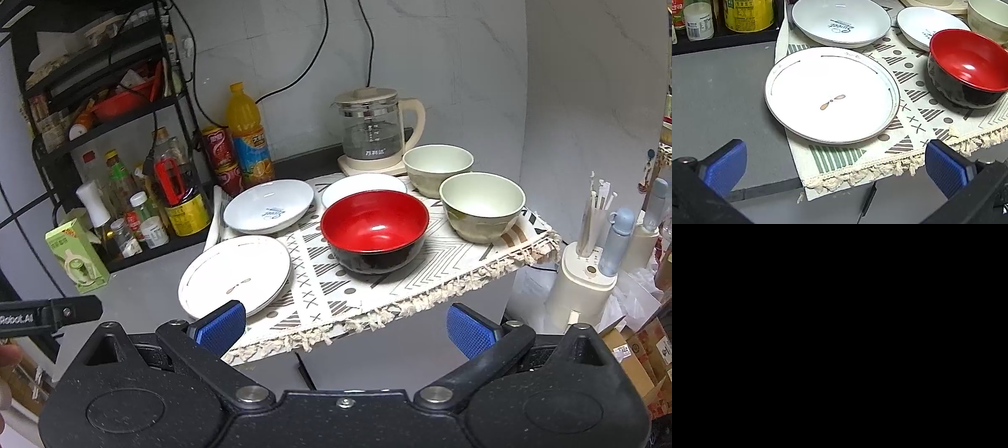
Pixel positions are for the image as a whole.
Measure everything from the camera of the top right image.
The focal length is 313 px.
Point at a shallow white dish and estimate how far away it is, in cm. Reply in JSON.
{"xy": [841, 19], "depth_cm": 68.7}
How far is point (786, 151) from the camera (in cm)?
41.6
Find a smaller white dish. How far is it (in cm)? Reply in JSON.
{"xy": [925, 26], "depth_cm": 70.4}
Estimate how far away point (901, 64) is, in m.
0.59
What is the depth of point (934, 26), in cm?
70.9
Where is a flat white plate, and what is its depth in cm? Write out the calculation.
Location: (832, 95)
Opposite edges: (765, 83), (897, 110)
Span in the image = √((897 - 765)² + (110 - 83)²) = 135 px
Real span ≈ 20.2 cm
Distance = focal length × real span / span in the image = 313 × 20.2 / 135 = 46.8 cm
